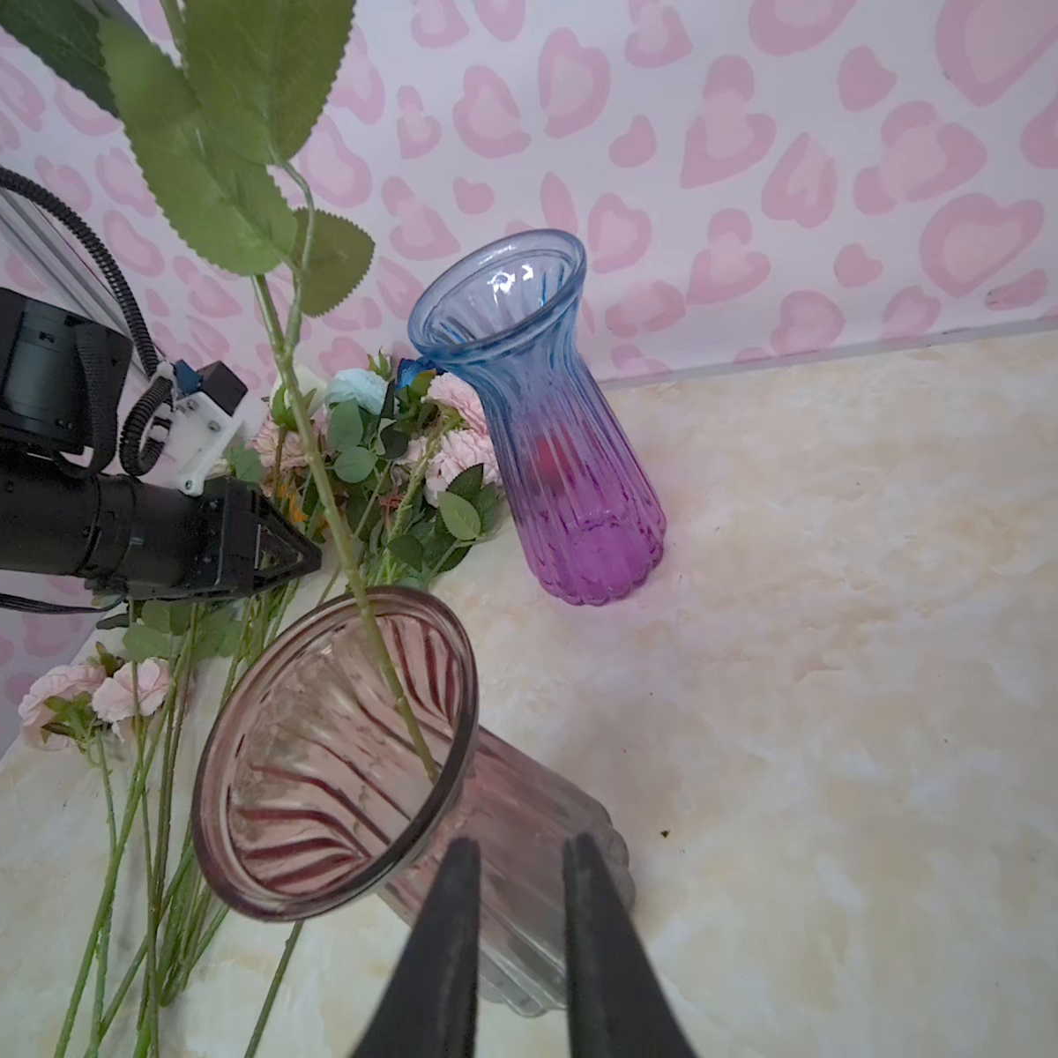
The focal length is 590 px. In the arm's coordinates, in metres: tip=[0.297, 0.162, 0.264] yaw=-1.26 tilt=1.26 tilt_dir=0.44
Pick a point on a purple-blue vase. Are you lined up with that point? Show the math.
Purple-blue vase: at (584, 497)
Going straight down, the gripper lands at: (725, 1041)
Error right in the image ≈ -0.012 m
Error up in the image ≈ 0.234 m
Image right, in the arm's axes = (cos(yaw), sin(yaw)) = (cos(-1.26), sin(-1.26)) = (0.306, -0.952)
Image up, in the arm's axes = (-sin(yaw), cos(yaw)) = (0.952, 0.306)
Move = error right × image right + error up × image up = -0.012 × (0.306, -0.952) + 0.234 × (0.952, 0.306) = (0.219, 0.083) m
Target = tip + move = (0.297, 0.162) + (0.219, 0.083) = (0.516, 0.245) m
Length of the move = √(0.219² + 0.083²) = 0.234 m
Lined up (within 0.02 m)? 0.234 ≥ 0.02, so no
